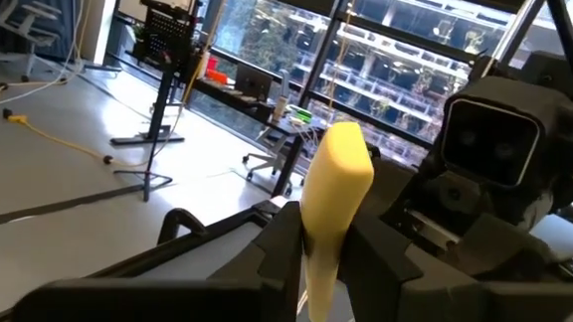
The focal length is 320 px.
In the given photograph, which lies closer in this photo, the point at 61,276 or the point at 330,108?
the point at 61,276

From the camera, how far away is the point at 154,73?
13.455 feet

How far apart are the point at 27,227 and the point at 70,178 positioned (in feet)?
1.750

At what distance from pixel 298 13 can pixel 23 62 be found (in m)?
3.043

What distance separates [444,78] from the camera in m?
3.036

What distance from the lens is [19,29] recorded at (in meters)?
3.089

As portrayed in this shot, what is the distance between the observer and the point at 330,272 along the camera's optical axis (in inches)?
3.96

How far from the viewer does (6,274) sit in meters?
1.270

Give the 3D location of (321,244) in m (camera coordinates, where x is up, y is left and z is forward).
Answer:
(-0.024, -0.010, 0.091)

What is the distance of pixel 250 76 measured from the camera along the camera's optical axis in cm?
233.2

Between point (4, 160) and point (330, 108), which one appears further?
point (330, 108)

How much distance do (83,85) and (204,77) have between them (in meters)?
2.180

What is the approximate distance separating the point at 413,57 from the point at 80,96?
3.385m

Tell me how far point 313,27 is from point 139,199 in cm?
249.9

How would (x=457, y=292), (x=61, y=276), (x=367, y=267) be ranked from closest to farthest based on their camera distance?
(x=457, y=292) → (x=367, y=267) → (x=61, y=276)

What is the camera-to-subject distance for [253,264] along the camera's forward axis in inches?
2.51

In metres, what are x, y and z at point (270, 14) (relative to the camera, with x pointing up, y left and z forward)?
(1.654, 0.185, 3.604)

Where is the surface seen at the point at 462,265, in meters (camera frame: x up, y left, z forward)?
(-0.044, -0.074, 0.134)

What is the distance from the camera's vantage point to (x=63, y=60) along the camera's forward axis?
12.757 feet

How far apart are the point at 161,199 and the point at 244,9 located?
8.450ft

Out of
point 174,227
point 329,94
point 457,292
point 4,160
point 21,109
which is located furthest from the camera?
point 329,94

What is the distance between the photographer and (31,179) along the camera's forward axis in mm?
1853

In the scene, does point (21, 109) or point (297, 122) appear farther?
point (21, 109)
